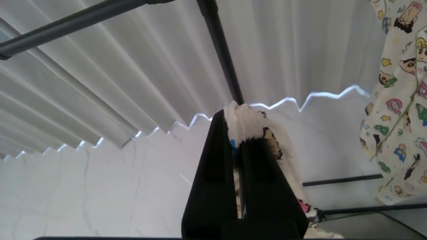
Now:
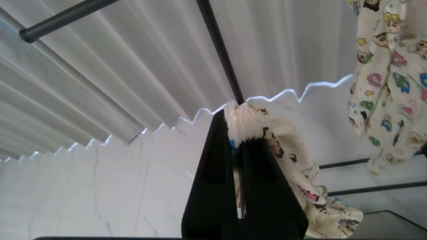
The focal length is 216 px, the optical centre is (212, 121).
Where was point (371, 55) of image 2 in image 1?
[395, 79]
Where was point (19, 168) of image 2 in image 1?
[4, 168]
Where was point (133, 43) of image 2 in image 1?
[129, 45]
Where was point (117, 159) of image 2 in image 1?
[108, 163]
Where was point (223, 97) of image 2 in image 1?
[221, 102]
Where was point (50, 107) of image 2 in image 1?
[38, 107]
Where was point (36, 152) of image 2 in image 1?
[23, 151]
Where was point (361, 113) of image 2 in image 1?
[374, 136]
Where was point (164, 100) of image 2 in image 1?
[160, 104]
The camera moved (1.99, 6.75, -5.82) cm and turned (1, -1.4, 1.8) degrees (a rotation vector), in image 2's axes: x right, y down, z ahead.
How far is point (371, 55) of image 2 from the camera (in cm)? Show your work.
In image 1: (395, 79)
Lens distortion: small
With the camera's turn undone = (395, 79) rotated by (-1, 1.4, -1.8) degrees = (402, 76)
Disparity in x = 402 - 371 = 31 px
Pixels from centre = 402 - 212 = 190 px
Depth = (focal length * move right - pixels from centre * move ahead) / disparity = (216 * 1.99 - 190 * (-5.82)) / 31 = (429.84 - (-1105.8)) / 31 = 1535.64 / 31 = 49.5 cm
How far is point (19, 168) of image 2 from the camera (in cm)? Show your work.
In image 1: (4, 168)
Lens distortion: too large to triangulate
Estimated depth ~ 195.7 cm
